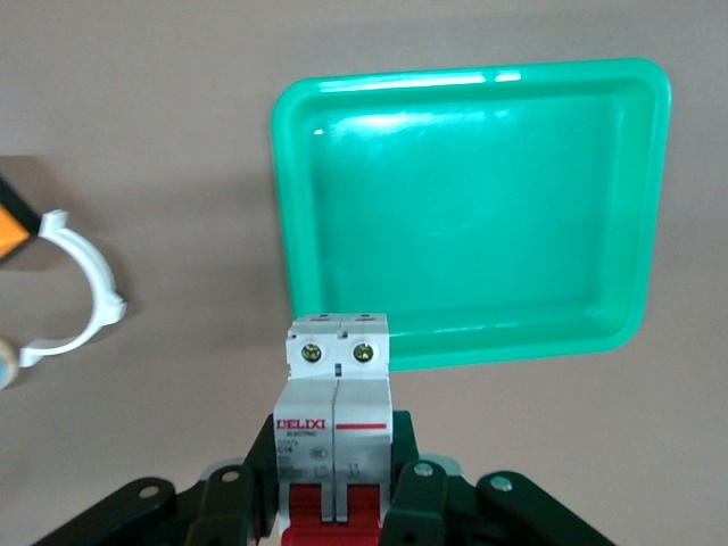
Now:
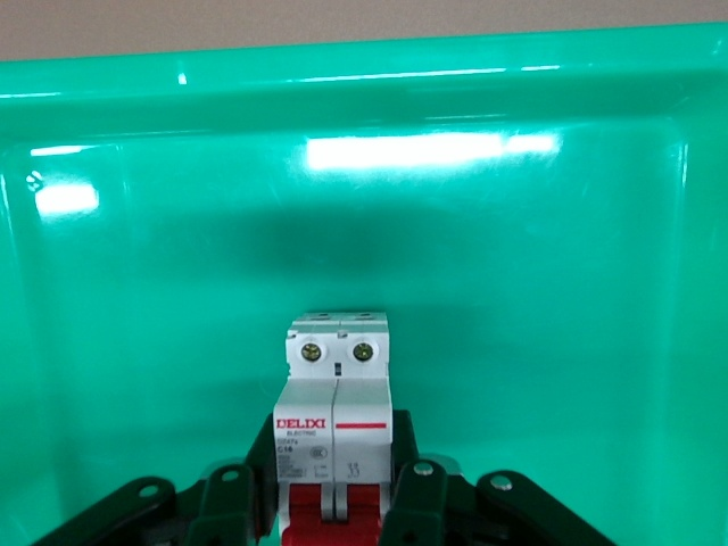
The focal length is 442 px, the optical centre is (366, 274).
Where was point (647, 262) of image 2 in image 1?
[607, 160]
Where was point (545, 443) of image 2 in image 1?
[560, 249]
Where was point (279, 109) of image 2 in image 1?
[452, 94]
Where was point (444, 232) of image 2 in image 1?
[518, 149]
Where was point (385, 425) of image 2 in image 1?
moved
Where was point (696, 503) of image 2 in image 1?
[625, 268]
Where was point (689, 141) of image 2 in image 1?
[626, 104]
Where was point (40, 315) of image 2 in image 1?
[321, 198]
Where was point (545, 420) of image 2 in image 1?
[560, 238]
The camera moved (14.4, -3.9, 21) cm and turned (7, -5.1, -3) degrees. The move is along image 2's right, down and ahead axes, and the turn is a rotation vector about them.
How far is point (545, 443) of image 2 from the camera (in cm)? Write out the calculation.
Same point in image 1: (560, 249)
Lens distortion: small
With the camera's turn undone = (560, 249) rotated by (-7, 5.1, 3) degrees = (609, 315)
Parallax in y = 315 − 443 = -128 px
Pixels from centre = 315 − 274 = 41 px
Depth = (focal length × move down − pixels from centre × move ahead) / parallax = (442 × (-3.9) − 41 × 21) / (-128) = (-1723.8 − 861) / (-128) = -2584.8 / (-128) = 20.2 cm
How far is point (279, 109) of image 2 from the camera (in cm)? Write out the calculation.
Same point in image 1: (452, 94)
Lens distortion: small
With the camera's turn undone = (452, 94) rotated by (-7, 5.1, 3) degrees = (497, 157)
Parallax in x = 497 − 279 = 218 px
Pixels from centre = 497 − 366 = 131 px
Depth = (focal length × move right − pixels from centre × move ahead) / parallax = (442 × 14.4 − 131 × 21) / 218 = (6364.8 − 2751) / 218 = 3613.8 / 218 = 16.6 cm
